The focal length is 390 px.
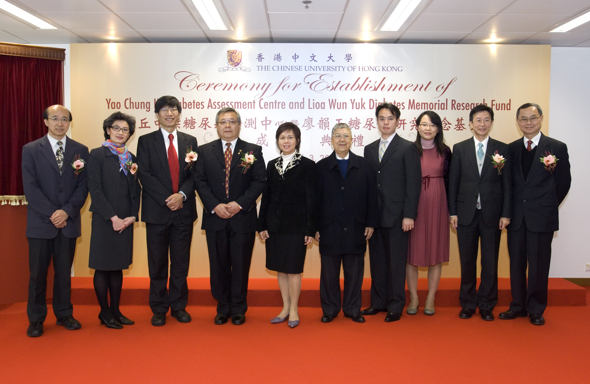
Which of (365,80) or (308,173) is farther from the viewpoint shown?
(365,80)

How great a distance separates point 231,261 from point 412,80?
313 centimetres

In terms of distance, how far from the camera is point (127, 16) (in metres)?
4.19

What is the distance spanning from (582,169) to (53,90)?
6.74 metres

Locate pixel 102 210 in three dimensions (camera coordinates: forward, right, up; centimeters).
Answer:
(333, -162, -16)

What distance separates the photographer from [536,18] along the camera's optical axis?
4.21 meters

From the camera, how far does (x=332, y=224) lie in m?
3.51

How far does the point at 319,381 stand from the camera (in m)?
2.58

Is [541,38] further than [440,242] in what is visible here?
Yes

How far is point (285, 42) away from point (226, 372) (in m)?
3.93

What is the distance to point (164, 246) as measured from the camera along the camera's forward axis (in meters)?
3.55

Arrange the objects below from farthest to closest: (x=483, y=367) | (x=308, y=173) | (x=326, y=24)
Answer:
(x=326, y=24)
(x=308, y=173)
(x=483, y=367)

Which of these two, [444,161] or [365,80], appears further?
[365,80]

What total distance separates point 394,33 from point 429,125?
1649 mm

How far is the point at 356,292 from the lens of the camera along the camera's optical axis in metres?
3.66

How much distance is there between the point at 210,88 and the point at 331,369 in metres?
3.51

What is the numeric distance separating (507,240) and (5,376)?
14.5 ft

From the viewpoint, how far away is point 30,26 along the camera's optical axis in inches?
176

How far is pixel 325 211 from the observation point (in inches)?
139

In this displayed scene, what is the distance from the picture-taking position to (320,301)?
4.06 metres

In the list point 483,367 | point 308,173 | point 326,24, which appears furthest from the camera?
point 326,24

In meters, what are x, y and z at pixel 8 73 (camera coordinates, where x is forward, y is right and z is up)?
(4.48, -3.26, 1.34)

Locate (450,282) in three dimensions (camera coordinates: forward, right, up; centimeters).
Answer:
(448, 177, -103)
